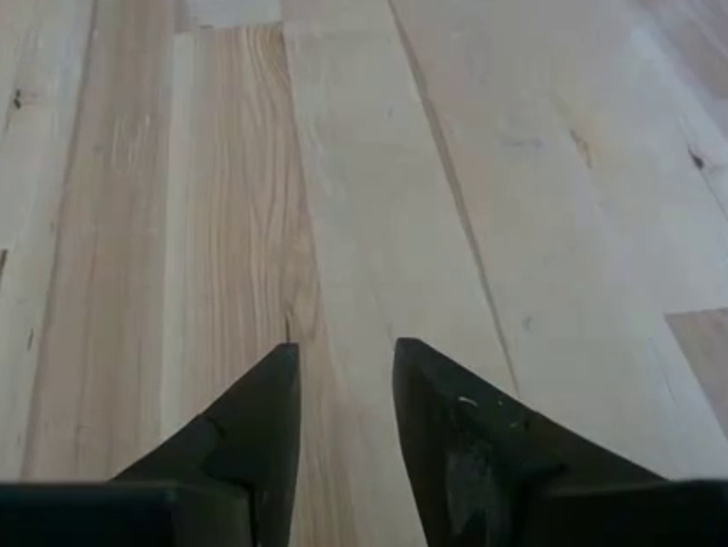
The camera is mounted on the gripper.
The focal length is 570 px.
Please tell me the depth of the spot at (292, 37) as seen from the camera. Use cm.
It's 22.2 centimeters away.

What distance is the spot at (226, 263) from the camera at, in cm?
I'd say 16.5 centimeters.

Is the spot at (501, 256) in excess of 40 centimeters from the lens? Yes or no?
No

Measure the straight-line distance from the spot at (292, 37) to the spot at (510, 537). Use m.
Looks like 0.205 meters.

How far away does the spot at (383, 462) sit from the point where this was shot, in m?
The spot at (383, 462) sits about 0.137 meters away.

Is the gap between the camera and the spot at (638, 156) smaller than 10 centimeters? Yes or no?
No

